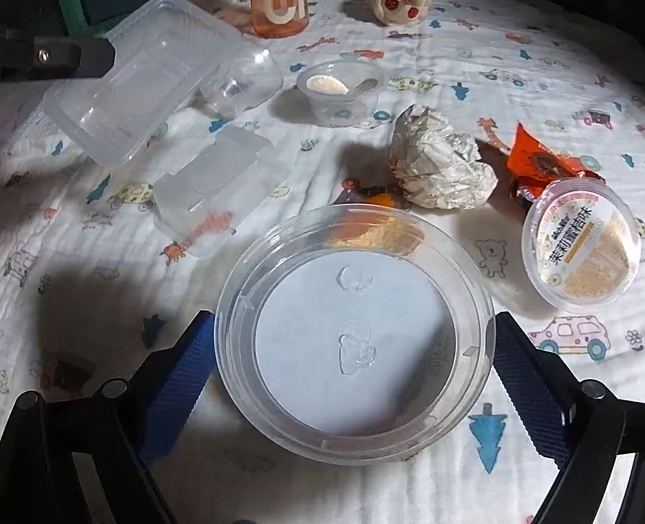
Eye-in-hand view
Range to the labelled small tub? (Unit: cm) 14 centimetres
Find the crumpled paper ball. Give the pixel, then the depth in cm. (437, 169), 16 centimetres
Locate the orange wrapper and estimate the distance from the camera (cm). (539, 164), 18 centimetres
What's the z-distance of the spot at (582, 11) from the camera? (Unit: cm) 45 centimetres
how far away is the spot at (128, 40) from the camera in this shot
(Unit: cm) 12 centimetres
